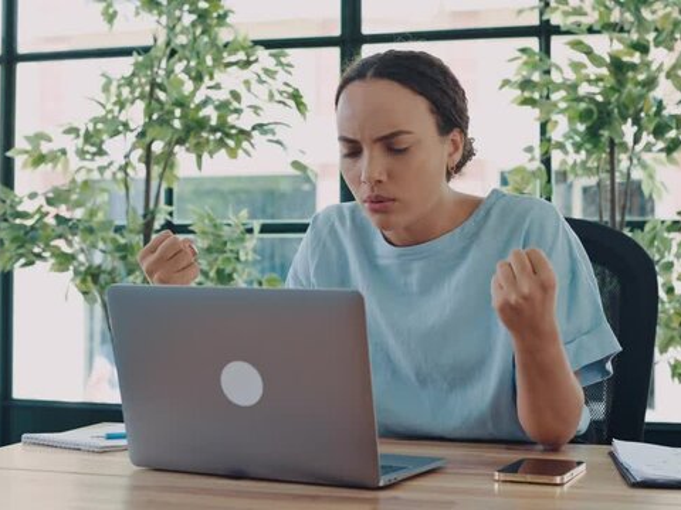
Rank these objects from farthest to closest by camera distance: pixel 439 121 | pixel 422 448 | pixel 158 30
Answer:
pixel 158 30, pixel 439 121, pixel 422 448

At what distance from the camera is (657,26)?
300 centimetres

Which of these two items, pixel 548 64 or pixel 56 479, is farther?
pixel 548 64

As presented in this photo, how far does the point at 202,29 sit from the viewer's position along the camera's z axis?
332 cm

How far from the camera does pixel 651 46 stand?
10.2 feet

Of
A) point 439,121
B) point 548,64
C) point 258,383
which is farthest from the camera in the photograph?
point 548,64

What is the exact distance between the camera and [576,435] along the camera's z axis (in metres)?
1.85

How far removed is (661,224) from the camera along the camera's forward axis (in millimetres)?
3092

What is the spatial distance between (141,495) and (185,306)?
212mm

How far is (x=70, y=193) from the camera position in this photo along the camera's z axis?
11.1 feet

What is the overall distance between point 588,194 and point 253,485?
7.28ft

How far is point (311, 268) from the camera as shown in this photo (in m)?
2.08

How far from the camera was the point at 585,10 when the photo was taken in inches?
123

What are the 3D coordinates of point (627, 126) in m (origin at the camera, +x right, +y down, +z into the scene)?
(0.76, -0.34, 3.24)

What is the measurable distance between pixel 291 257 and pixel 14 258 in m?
0.82

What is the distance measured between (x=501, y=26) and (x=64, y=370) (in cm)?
176

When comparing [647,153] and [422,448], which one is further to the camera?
[647,153]

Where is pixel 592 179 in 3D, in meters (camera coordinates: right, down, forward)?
(0.66, -0.20, 3.21)

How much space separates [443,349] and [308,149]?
72.9 inches

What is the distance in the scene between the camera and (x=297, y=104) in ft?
10.8

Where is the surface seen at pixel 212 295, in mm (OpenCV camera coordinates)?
(-141, 44, 1334)

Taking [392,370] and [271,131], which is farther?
[271,131]

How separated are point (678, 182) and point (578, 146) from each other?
0.46 meters
